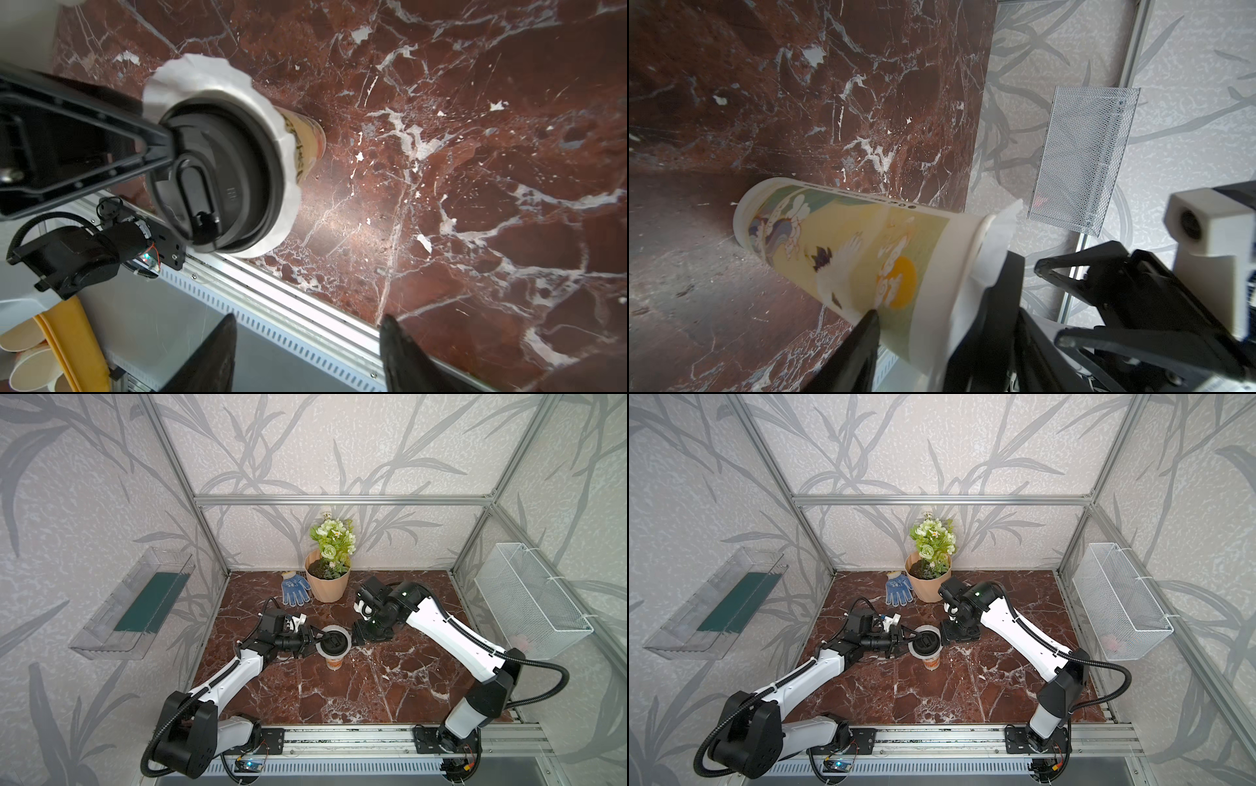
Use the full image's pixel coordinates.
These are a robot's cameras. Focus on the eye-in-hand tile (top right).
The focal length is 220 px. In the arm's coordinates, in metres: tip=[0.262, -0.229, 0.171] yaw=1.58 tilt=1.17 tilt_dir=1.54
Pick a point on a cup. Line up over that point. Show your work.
Cup: pixel (839, 251)
Where the gripper would land: (787, 254)
Offset right in the picture ~ 0.002 m
Offset up in the picture ~ 0.016 m
Picture right, in the arm's axes = (cos(yaw), sin(yaw)) = (cos(1.58), sin(1.58)) = (-0.009, 1.000)
Picture up, in the arm's axes = (-sin(yaw), cos(yaw)) = (-1.000, -0.009)
Move = offset right * picture right + offset up * picture up = 0.002 * (-0.009, 1.000) + 0.016 * (-1.000, -0.009) = (-0.016, 0.002) m
New position = tip + move = (0.262, -0.229) + (-0.016, 0.002) = (0.246, -0.227) m
Length of the move = sqrt((-0.016)**2 + 0.002**2) = 0.016 m
Lined up already (within 0.02 m)? 0.016 < 0.02, so yes
